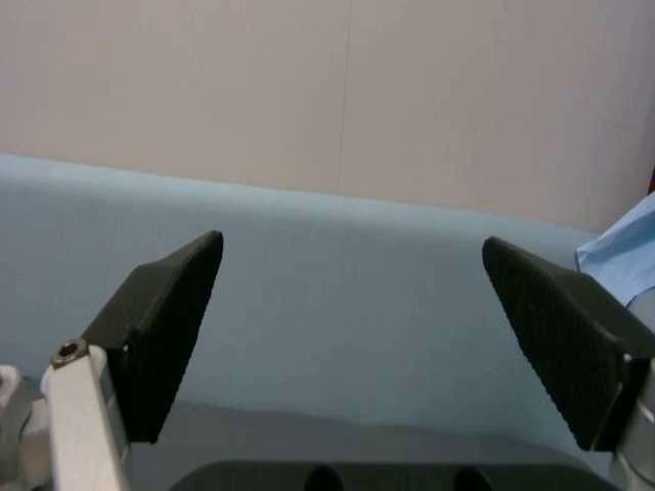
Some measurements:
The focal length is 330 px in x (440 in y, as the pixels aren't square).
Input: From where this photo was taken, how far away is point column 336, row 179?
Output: 0.794 m.
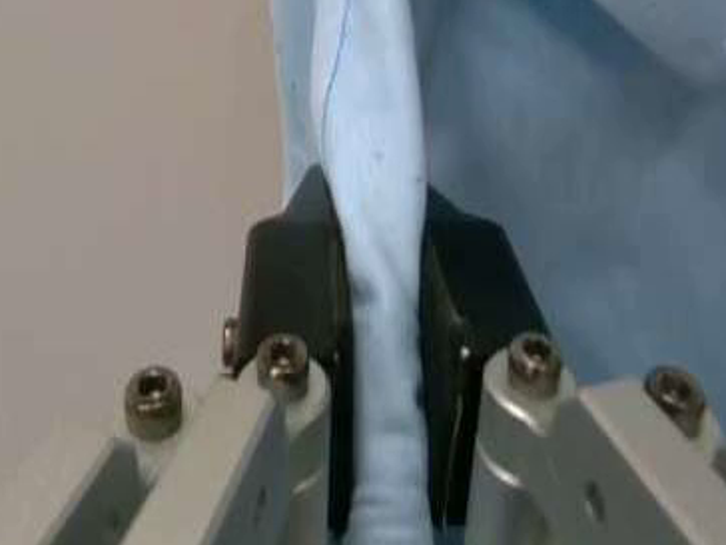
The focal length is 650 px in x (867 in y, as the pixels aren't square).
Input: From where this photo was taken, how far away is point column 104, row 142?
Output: 0.633 m.
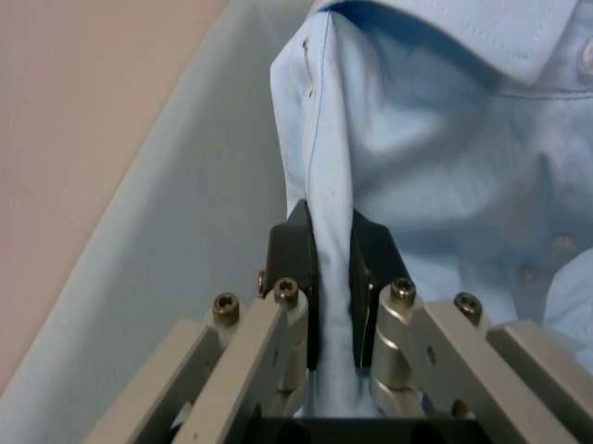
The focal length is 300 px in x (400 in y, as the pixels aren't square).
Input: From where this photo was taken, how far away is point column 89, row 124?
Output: 0.560 m.
